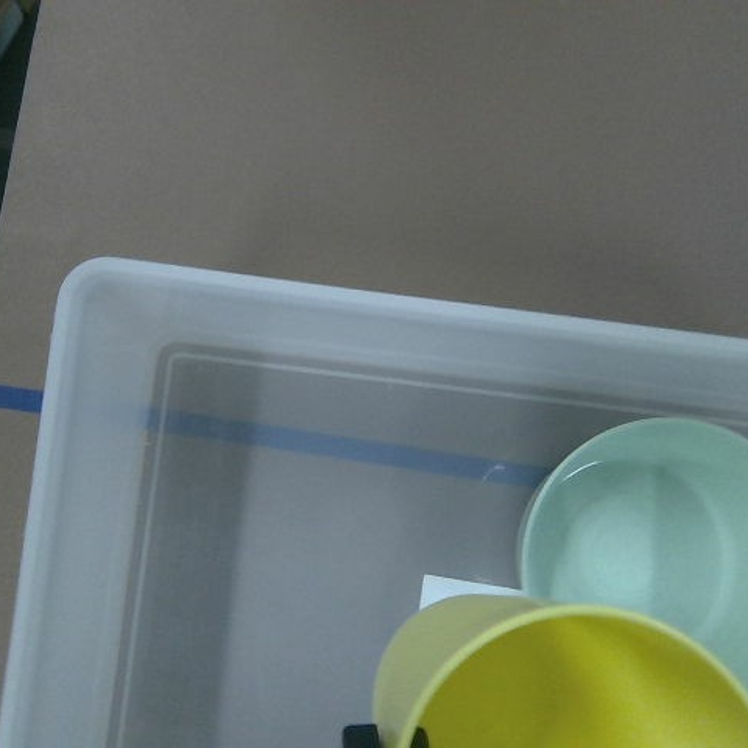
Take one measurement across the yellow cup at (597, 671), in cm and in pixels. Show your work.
Actual size ≈ 9.2 cm
Opposite edges: (379, 671), (726, 671)
Apparent size = 726 − 379 = 347 px
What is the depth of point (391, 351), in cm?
30.2
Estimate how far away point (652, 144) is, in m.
0.338
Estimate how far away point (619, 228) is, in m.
0.333
